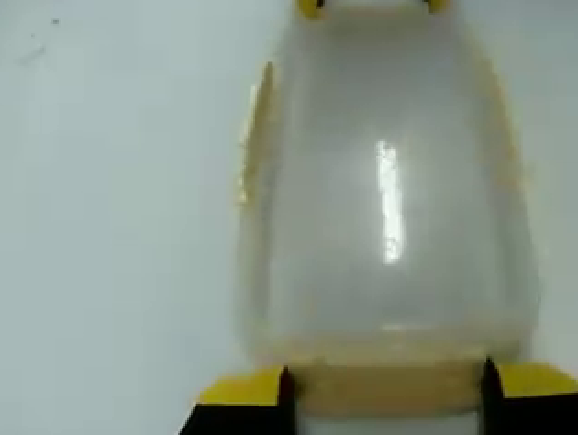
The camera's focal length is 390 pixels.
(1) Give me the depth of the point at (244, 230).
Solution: approx. 16.2 cm
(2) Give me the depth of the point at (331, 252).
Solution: approx. 14.4 cm
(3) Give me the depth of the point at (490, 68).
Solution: approx. 16.9 cm
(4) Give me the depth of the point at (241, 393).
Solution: approx. 9.5 cm
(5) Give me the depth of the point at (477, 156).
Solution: approx. 14.8 cm
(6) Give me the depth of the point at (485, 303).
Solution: approx. 12.2 cm
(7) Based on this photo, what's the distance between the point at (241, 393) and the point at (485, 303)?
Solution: approx. 8.7 cm
